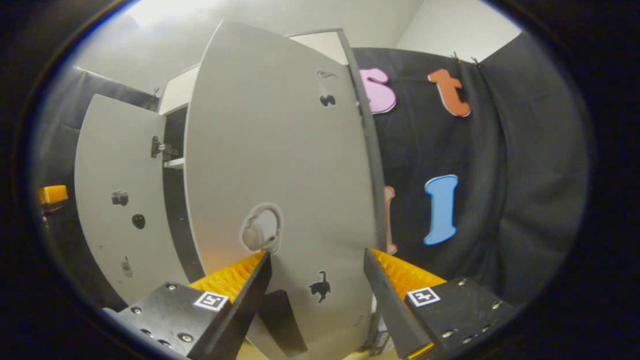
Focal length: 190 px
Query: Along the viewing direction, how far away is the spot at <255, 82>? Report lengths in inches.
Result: ~6.0 inches
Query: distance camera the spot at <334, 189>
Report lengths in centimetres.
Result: ~22.7 centimetres
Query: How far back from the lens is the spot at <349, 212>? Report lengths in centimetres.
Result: ~24.5 centimetres
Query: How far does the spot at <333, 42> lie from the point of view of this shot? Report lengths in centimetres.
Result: ~30.7 centimetres
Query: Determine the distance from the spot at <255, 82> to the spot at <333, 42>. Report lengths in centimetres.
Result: ~30.1 centimetres
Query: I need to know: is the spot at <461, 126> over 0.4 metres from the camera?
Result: Yes
